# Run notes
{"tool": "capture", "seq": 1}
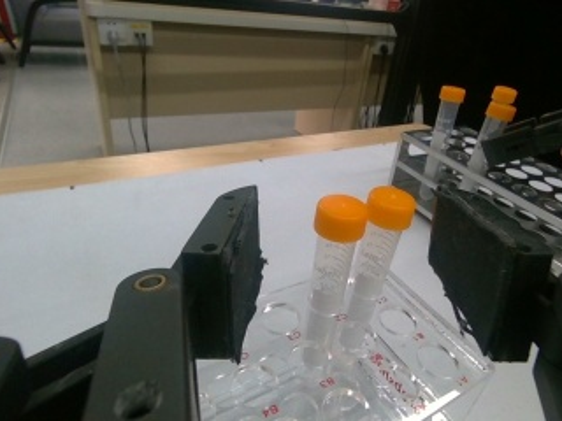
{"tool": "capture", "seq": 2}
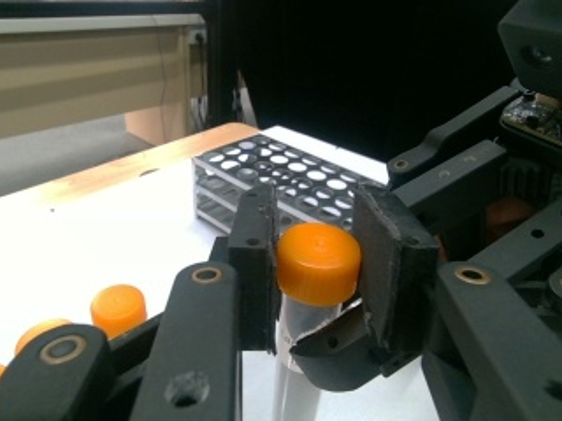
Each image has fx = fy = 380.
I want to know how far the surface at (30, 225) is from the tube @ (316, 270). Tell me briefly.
The distance is about 0.394 metres.
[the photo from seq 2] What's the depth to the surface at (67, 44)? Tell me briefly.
The surface at (67, 44) sits about 1.368 metres away.
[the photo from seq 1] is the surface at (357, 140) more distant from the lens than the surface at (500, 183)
yes
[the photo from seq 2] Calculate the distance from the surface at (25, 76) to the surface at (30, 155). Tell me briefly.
About 0.818 metres apart.
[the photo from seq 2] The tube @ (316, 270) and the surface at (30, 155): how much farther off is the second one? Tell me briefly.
It's 1.898 metres farther away.
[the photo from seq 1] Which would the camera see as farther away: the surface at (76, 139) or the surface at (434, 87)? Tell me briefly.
The surface at (76, 139) sits farther back.
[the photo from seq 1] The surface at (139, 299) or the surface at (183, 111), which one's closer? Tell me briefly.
The closer one is the surface at (139, 299).
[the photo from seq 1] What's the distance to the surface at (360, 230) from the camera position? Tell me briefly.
About 0.148 metres from the camera.
